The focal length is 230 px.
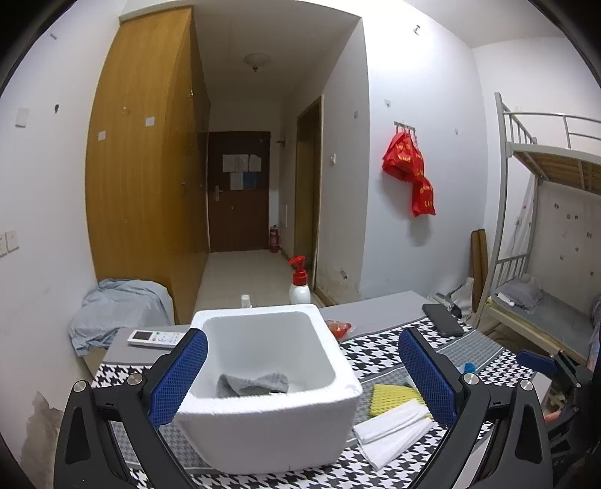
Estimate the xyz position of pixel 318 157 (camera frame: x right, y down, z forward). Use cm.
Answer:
(16.1, -102.3, 209.2)

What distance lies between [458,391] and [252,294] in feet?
7.92

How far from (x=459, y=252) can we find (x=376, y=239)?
3.483 feet

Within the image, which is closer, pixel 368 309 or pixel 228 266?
pixel 368 309

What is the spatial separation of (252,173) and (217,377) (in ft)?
12.21

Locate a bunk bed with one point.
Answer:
(503, 188)

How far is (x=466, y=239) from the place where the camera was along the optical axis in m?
1.85

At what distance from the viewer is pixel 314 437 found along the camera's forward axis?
181 millimetres

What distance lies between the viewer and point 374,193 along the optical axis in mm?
1404

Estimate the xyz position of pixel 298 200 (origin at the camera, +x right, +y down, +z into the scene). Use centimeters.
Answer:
(-4.2, -76.7, 282.8)

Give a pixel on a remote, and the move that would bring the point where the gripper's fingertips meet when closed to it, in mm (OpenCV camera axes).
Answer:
[158,337], offset (-326, 137, 301)

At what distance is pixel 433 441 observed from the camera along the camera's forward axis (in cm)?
22.7

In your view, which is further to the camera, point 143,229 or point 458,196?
point 458,196

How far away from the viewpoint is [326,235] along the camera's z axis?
6.780 ft

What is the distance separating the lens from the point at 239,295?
92.57 inches

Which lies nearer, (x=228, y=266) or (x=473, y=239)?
(x=473, y=239)

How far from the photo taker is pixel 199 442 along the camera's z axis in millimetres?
156

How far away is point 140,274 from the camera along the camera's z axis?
3.977 ft

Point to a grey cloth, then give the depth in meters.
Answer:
(252, 384), 0.259 meters

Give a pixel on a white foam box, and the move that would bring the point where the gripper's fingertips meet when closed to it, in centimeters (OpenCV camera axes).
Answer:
(271, 380), offset (-4.0, 12.0, 14.3)

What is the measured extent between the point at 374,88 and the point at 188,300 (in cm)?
217.4
